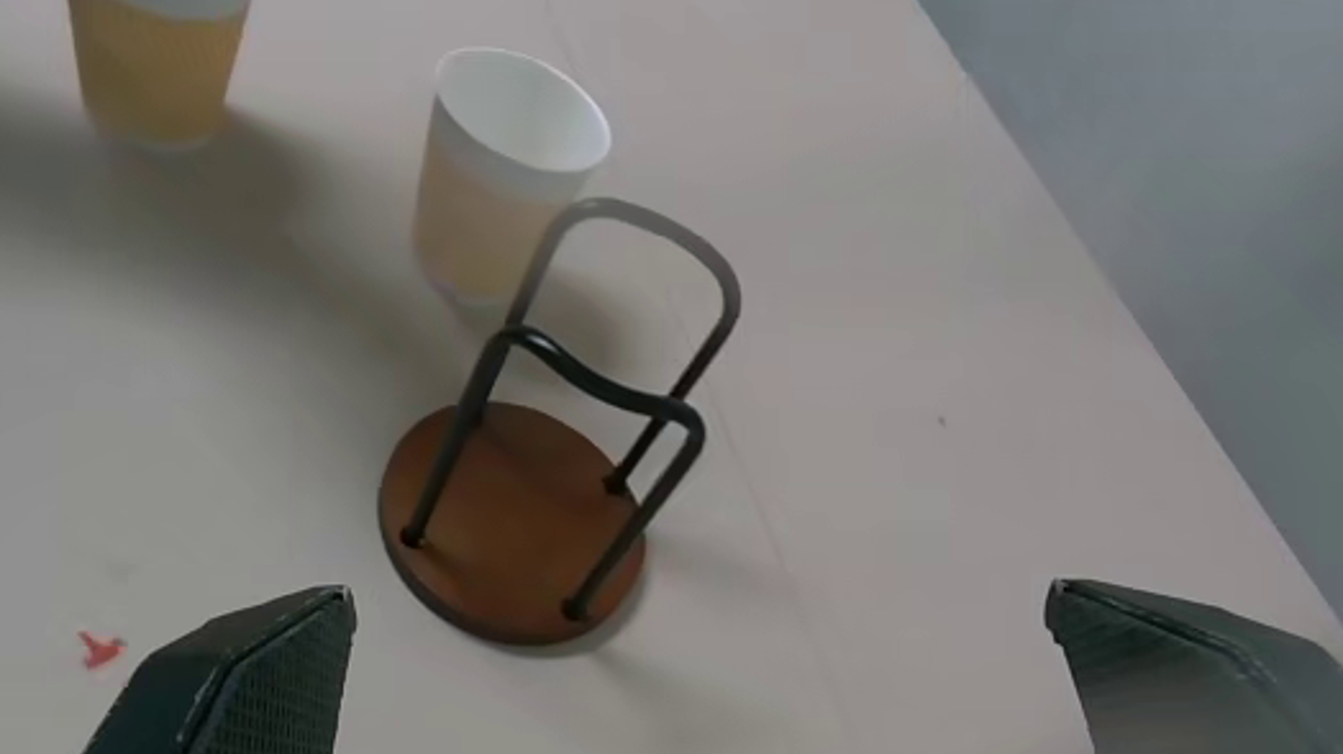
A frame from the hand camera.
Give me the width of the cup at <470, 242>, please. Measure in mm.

62 millimeters

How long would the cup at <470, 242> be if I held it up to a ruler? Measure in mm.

102 millimeters

